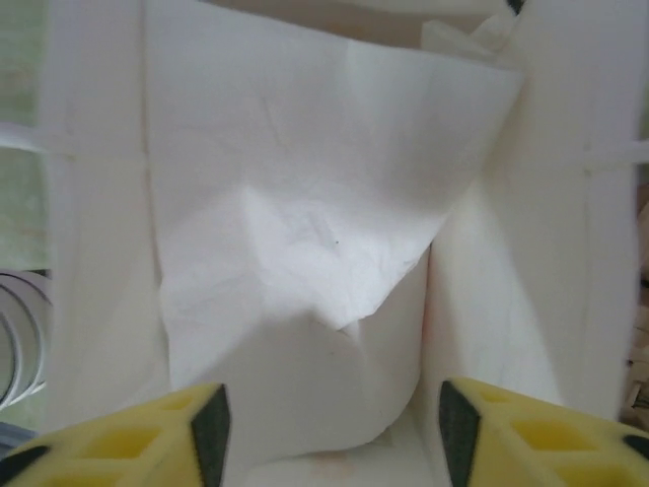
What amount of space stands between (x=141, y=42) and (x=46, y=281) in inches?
8.88

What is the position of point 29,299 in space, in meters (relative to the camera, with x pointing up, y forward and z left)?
(-0.035, 0.245, 0.186)

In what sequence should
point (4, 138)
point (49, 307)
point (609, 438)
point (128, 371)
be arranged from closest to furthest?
1. point (609, 438)
2. point (128, 371)
3. point (49, 307)
4. point (4, 138)

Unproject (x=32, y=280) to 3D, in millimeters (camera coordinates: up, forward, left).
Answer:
(-24, 262, 197)

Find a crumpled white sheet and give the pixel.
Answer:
(304,223)

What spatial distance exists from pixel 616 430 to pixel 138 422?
8.2 cm

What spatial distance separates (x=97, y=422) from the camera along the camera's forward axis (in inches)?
2.82

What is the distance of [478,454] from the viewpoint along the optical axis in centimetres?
7.5

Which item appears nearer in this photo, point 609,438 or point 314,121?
point 609,438

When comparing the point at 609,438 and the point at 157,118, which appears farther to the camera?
the point at 157,118

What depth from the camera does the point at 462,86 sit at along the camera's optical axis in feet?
0.388

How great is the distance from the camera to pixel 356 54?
0.418 feet

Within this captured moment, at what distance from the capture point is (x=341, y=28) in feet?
0.510

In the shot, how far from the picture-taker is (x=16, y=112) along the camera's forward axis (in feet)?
1.189

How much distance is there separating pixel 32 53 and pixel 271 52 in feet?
1.175

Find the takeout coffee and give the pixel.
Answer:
[380, 365]

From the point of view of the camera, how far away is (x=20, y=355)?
0.744 ft

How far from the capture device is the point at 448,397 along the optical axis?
0.298 feet
